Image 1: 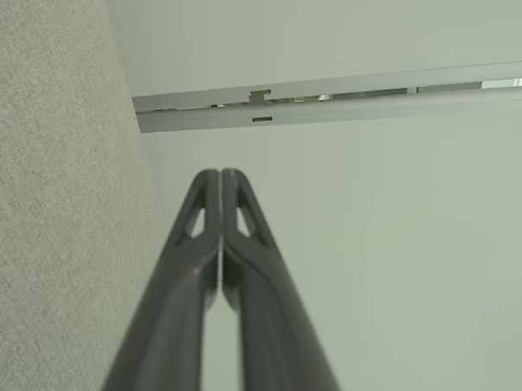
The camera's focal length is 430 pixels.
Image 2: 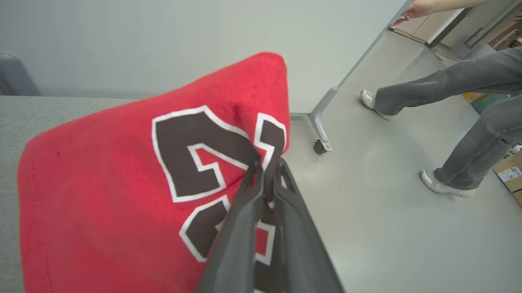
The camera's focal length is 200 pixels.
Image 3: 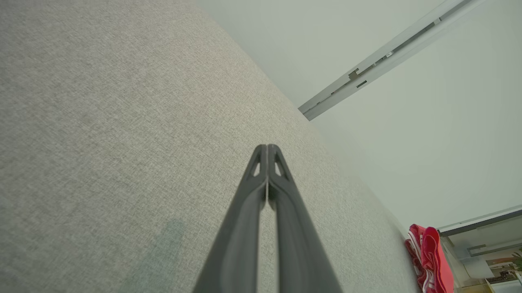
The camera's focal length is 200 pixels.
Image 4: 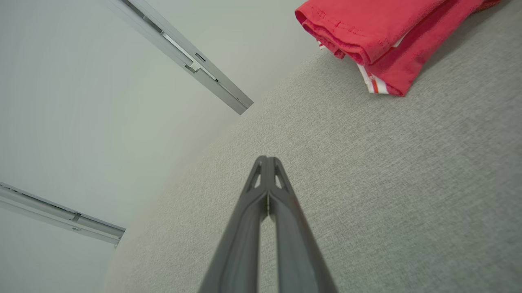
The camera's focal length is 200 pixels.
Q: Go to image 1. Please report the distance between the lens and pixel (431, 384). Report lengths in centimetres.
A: 125.3 cm
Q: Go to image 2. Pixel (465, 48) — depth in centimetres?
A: 303.2 cm
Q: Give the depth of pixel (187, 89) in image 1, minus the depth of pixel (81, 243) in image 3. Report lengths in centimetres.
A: 60.6 cm
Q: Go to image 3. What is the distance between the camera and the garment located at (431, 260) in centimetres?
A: 42.7 cm
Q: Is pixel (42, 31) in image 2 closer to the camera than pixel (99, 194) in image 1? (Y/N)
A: N
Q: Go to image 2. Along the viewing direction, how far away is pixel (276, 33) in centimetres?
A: 55.2 cm
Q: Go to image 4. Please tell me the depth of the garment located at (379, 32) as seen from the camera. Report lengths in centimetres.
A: 16.5 cm
